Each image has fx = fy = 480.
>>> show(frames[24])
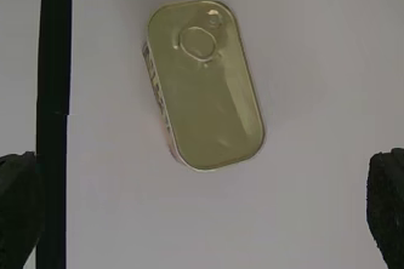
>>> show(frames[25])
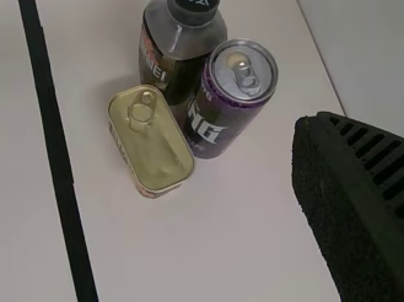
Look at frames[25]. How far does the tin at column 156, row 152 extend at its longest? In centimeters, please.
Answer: 10.2 centimetres
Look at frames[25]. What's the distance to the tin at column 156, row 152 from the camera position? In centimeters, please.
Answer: 44.5 centimetres
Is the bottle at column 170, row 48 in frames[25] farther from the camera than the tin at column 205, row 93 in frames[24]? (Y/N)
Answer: Y
